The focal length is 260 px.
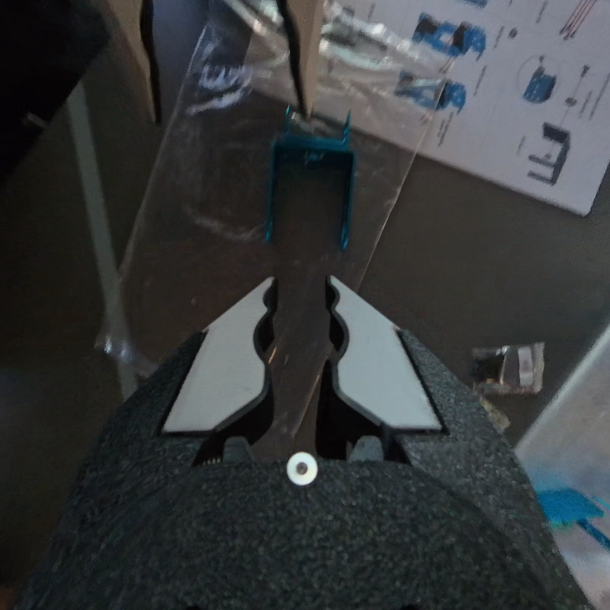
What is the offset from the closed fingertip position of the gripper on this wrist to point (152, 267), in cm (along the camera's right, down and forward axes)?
(-11.7, -1.3, 4.4)

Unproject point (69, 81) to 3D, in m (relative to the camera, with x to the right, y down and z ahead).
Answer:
(-0.168, -0.160, 0.183)

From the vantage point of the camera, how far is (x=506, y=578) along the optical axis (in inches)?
1.52

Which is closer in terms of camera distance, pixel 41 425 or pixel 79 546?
pixel 79 546

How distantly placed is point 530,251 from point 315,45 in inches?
8.32

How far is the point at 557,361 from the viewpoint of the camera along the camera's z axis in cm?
21.4

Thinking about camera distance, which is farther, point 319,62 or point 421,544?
point 319,62

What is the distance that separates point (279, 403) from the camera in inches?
8.27

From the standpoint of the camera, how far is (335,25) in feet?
0.607

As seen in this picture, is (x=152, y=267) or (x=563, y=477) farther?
(x=563, y=477)

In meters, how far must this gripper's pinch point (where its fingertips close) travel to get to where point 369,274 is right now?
0.073

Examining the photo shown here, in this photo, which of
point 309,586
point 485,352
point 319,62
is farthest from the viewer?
point 485,352

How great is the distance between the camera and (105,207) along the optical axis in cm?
19.1

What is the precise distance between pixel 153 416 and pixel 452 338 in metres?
0.215

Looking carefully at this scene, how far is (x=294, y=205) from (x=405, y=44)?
0.141 metres

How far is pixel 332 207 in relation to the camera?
19.7cm

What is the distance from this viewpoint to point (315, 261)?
20.0cm

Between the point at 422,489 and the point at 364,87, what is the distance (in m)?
0.242

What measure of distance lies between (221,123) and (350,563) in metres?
0.239

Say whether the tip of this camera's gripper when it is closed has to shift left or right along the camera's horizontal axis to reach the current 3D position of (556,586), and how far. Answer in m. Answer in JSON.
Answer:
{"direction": "right", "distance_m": 0.041}

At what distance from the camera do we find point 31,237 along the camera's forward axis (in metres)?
0.191

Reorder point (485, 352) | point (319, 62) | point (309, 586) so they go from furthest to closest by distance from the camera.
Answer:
point (485, 352) → point (319, 62) → point (309, 586)

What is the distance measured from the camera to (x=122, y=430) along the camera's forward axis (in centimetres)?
6.2

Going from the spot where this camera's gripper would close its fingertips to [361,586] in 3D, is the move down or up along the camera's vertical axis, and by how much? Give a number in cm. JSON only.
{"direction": "down", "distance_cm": 5.7}

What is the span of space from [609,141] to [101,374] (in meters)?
0.436

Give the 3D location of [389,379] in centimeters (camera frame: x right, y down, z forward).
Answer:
(2.5, 2.2, 7.5)

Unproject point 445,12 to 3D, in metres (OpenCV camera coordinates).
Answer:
(0.102, -0.213, 0.186)
